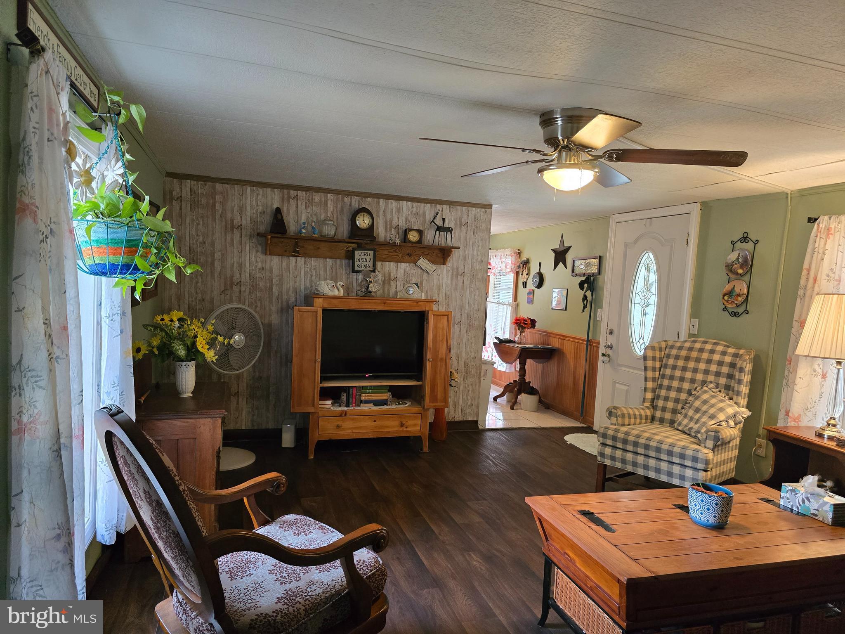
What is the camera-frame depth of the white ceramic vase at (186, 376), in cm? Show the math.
Edge pixels: (185, 361), (185, 397)
Real span across the line of sight ≈ 19.7 cm
Span in pixels = 397 − 361 = 36 px
Focal length ≈ 520 px
Distance = focal length × real span / span in pixels = 520 × 19.7 / 36 = 284.6 cm
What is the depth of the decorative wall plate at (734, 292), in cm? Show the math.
Edge pixels: (734, 279), (734, 308)
Real span across the line of sight ≈ 21.8 cm
Span in pixels = 308 − 279 = 29 px
Distance = focal length × real span / span in pixels = 520 × 21.8 / 29 = 390.9 cm
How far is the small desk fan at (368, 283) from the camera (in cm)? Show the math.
Edge pixels: (368, 270), (368, 296)
Real span across the line of sight ≈ 22.8 cm
Span in pixels = 296 − 270 = 26 px
Distance = focal length × real span / span in pixels = 520 × 22.8 / 26 = 456.0 cm
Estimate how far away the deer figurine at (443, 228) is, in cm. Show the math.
Edge pixels: (440, 210), (444, 245)
Real span across the line of sight ≈ 32.8 cm
Span in pixels = √((444 − 440)² + (245 − 210)²) = 35 px
Distance = focal length × real span / span in pixels = 520 × 32.8 / 35 = 487.3 cm
